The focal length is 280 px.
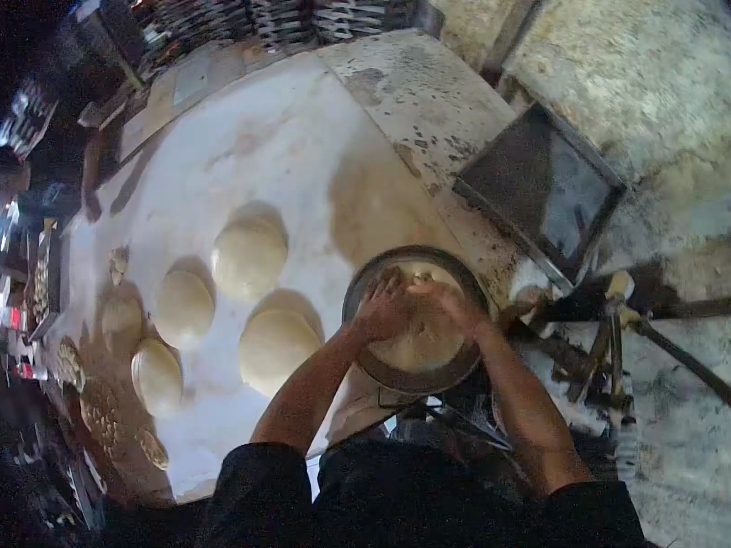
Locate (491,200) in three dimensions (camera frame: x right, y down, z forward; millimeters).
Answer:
(322, -197, 663)

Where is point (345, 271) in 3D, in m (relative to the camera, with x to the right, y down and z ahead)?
(-0.044, -0.005, 0.619)

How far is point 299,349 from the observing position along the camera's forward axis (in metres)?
0.539

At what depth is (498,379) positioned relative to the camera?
0.393m

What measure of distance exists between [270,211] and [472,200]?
0.512 metres

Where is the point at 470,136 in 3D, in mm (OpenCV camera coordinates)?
(295, -410, 714)

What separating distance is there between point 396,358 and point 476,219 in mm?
395

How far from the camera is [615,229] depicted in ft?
2.120

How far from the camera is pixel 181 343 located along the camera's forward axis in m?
0.566

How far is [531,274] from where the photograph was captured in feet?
2.087

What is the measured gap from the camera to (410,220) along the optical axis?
0.661 meters

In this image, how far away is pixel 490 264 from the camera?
2.110 ft

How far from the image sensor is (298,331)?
544mm

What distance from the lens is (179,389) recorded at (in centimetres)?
56.3

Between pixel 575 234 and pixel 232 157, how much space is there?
39.63 inches
